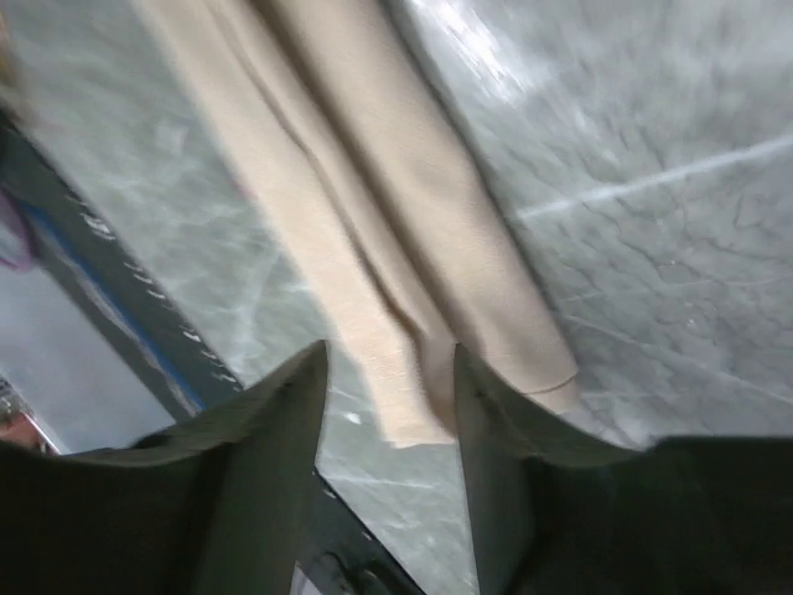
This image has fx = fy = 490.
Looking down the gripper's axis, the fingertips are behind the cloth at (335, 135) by 8.1cm.
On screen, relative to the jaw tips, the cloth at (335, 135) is higher.
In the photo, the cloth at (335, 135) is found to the left of the gripper.
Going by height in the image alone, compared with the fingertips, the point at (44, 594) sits lower.
